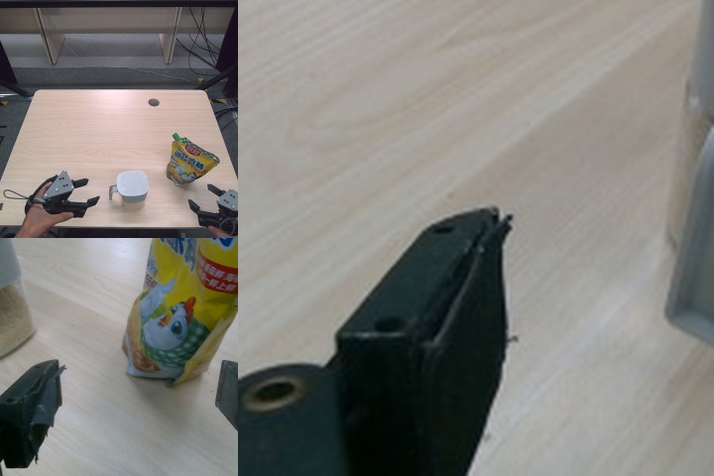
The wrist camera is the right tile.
* **range to pixel x=581, y=54 (cm):** 30.9
* **nearest to cam (pixel x=603, y=384|pixel x=513, y=29):** pixel x=603, y=384
* **camera range to pixel x=694, y=456 (cm):** 19.0
* **farther of pixel x=348, y=206 and pixel x=451, y=23:** pixel x=451, y=23
* **range to pixel x=273, y=1 (cm):** 35.3
* **pixel x=603, y=384 ↔ pixel x=348, y=206 distance (cm):** 11.6
